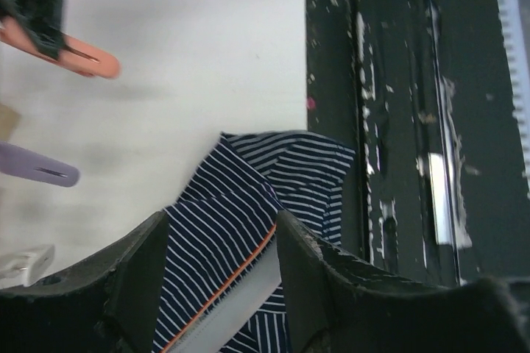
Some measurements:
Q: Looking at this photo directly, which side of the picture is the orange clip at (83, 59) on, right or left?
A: Left.
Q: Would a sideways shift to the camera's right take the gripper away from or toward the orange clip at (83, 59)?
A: Away from.
